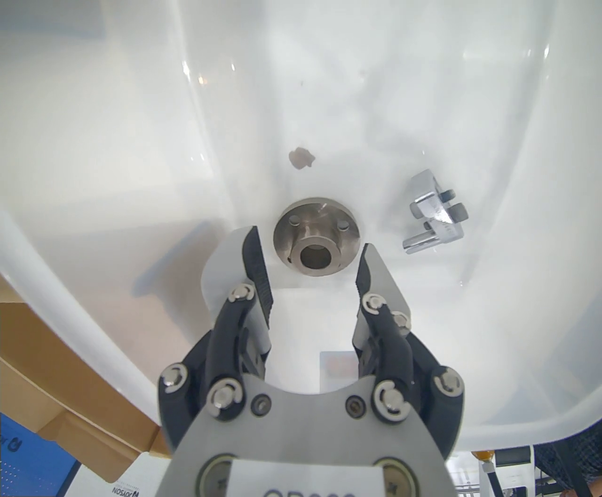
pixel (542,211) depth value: 4.9 in.
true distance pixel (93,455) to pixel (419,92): 21.0 in.
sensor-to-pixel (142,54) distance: 3.8 in.
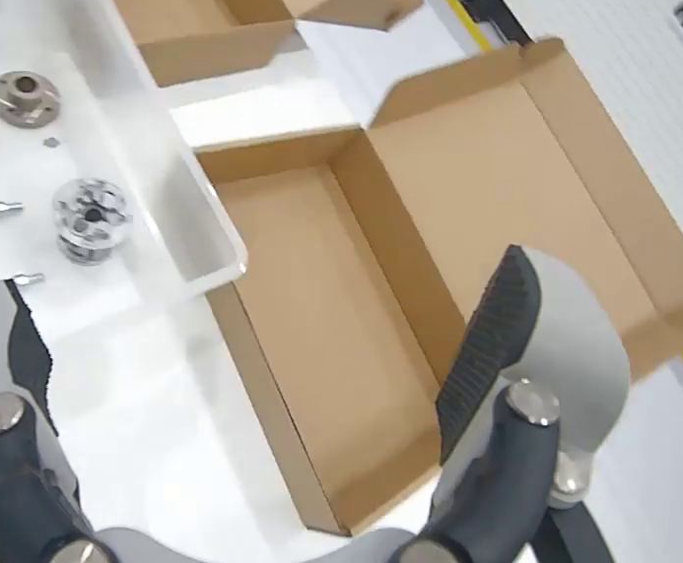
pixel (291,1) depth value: 19.2 in.
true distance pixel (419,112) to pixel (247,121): 7.3 in.
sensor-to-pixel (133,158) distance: 15.0 in.
